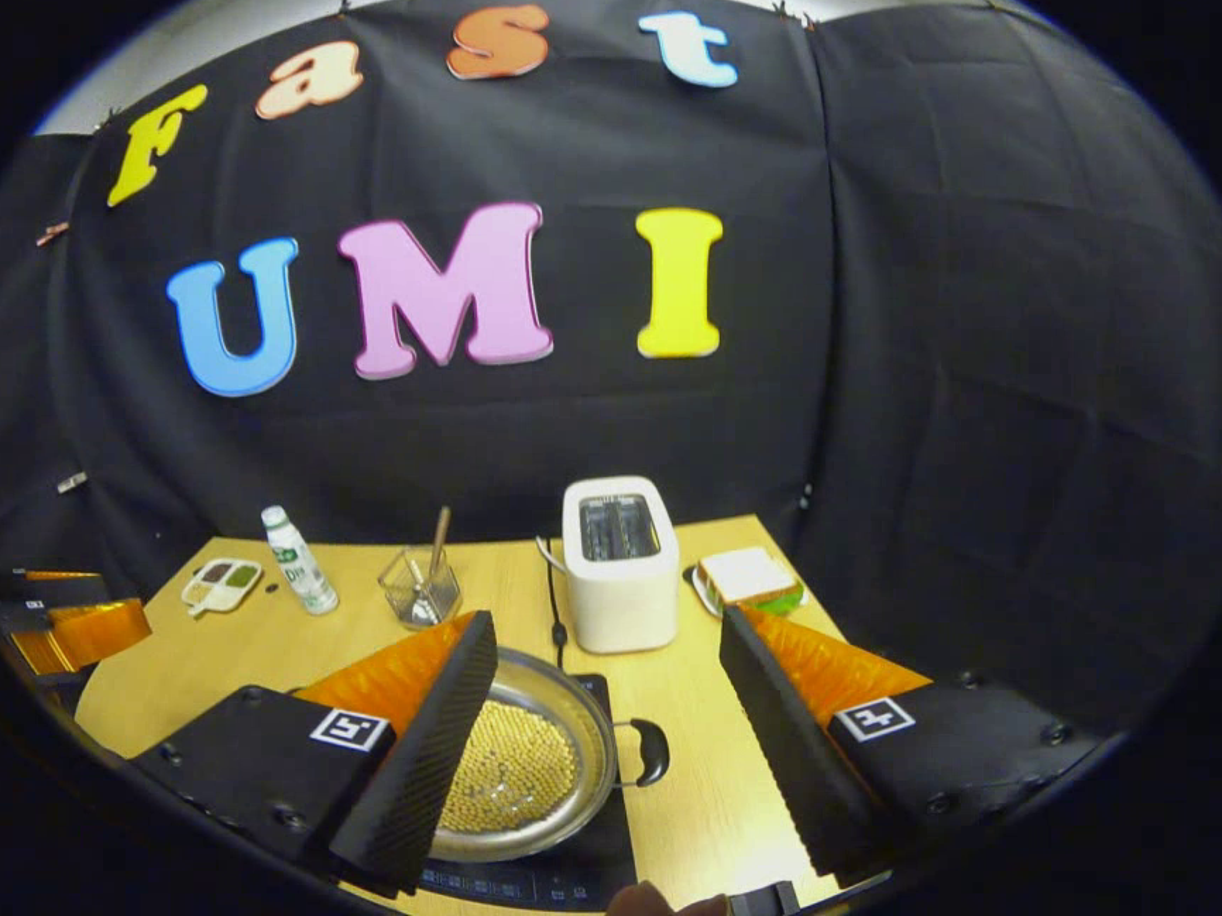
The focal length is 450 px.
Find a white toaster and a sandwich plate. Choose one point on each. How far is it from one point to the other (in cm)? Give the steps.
White toaster: at (621, 563), depth ≈ 46.2 cm
Sandwich plate: at (748, 580), depth ≈ 55.4 cm
Gap across the image ≈ 19.1 cm
Depth gap = 55.4 - 46.2 = 9.2 cm
Total distance = √(gap across the image² + depth gap²) = √(19.1² + 9.2²) = 21.2 cm
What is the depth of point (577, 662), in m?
0.492
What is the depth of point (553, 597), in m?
0.628
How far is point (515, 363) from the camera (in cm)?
80.3
